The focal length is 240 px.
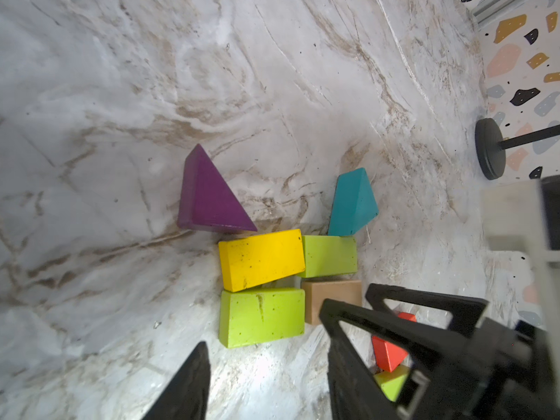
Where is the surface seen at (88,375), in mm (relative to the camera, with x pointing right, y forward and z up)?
(-94, 109, -76)

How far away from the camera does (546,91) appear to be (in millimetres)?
535

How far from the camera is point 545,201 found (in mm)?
108

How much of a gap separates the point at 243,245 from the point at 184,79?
0.109 meters

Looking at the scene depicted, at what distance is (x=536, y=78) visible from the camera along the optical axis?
54.4 centimetres

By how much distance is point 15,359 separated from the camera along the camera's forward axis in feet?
0.314

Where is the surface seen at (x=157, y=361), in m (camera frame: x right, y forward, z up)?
(-0.069, 0.127, -0.079)

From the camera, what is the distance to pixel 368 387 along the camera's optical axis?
0.068 meters

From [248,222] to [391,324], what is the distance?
0.093m

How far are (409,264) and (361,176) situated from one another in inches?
5.80

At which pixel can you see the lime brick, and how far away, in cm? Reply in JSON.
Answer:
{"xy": [262, 312], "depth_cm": 15.2}

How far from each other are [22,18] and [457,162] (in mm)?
511

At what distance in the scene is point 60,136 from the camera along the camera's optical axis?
0.373 feet

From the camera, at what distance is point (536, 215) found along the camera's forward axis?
109 millimetres

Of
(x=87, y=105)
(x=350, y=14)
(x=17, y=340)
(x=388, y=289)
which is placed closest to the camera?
(x=17, y=340)

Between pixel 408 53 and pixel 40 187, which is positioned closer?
pixel 40 187

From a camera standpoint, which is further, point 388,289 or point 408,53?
point 408,53

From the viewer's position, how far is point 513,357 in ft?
0.374
